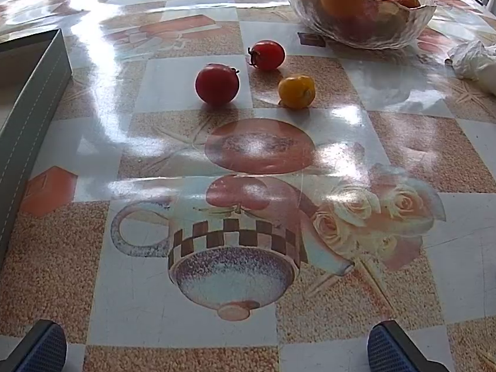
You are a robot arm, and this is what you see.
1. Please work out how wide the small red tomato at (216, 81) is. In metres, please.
0.023
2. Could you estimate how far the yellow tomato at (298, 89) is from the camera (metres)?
0.177
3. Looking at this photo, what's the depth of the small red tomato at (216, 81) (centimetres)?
17.8
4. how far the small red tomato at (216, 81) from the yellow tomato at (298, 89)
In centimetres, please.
4.3
